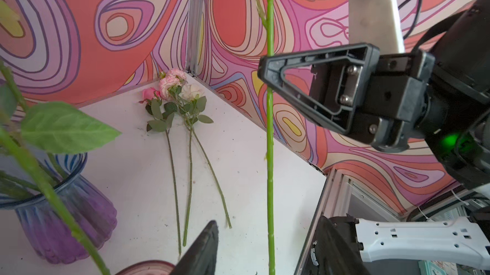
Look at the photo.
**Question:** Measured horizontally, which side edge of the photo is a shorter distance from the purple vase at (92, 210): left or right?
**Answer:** left

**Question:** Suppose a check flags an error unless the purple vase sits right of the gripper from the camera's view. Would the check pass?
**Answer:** no

